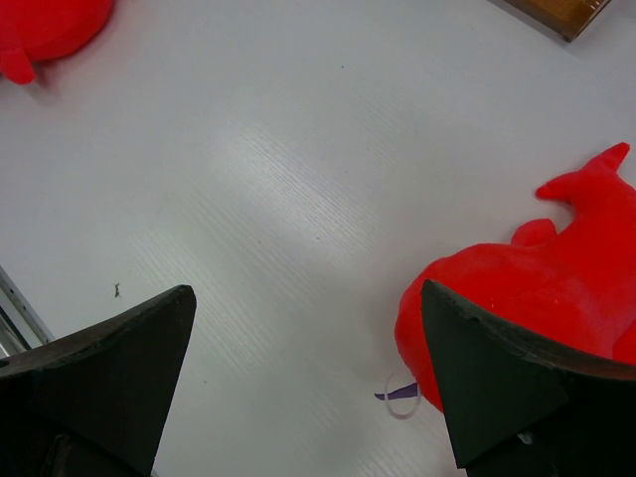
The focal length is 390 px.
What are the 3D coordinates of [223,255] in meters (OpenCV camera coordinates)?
(-0.083, 0.012, 0.335)

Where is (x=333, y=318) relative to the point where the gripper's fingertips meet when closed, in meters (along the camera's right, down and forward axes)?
(0.016, 0.042, 0.162)

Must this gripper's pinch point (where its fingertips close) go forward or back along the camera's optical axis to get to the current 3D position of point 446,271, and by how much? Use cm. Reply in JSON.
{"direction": "forward", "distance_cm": 8.4}

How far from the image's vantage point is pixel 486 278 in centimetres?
21.5

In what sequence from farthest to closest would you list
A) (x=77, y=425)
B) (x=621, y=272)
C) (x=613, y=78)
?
(x=613, y=78) > (x=621, y=272) > (x=77, y=425)

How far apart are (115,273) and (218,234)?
101 mm

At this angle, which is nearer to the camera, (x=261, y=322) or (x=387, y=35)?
(x=261, y=322)

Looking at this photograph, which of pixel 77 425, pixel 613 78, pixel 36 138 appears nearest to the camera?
pixel 77 425

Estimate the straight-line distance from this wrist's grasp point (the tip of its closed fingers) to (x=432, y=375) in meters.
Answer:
0.108

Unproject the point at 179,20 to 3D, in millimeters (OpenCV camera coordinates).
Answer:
(-140, -220, 387)

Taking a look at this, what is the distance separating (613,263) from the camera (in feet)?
0.742

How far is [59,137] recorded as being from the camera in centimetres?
38.6

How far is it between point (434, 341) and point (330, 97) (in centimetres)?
26.9

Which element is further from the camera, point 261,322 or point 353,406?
point 261,322

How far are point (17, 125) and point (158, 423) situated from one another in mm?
421

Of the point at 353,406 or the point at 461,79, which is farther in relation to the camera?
the point at 461,79

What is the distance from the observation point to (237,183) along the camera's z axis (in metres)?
0.346

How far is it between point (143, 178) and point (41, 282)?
0.136 meters

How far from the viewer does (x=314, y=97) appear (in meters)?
0.348

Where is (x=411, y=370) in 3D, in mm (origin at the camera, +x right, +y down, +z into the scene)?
(54, 76, 230)

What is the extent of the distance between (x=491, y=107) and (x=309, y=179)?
0.528 ft

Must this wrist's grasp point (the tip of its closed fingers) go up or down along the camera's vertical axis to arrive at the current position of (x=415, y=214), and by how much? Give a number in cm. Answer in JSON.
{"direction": "up", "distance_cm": 4.1}

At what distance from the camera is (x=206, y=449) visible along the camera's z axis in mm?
308

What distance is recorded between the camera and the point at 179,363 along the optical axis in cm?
13.3

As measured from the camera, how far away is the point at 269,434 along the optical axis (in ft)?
0.992

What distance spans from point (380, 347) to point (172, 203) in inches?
8.62

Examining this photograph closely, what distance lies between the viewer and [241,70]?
365 mm
